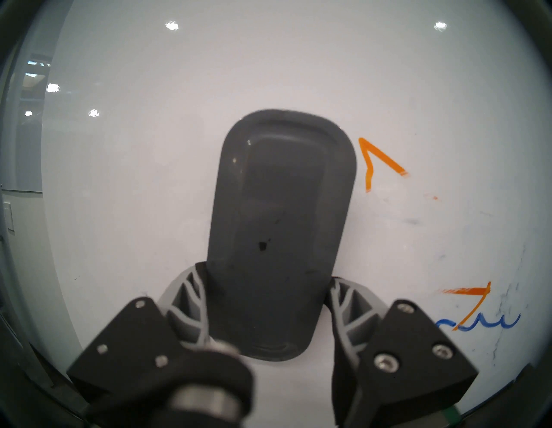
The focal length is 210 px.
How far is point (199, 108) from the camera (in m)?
0.109
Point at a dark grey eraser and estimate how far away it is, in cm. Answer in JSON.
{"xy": [281, 232], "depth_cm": 9.6}
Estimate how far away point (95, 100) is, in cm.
11.9
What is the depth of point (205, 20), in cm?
9.9
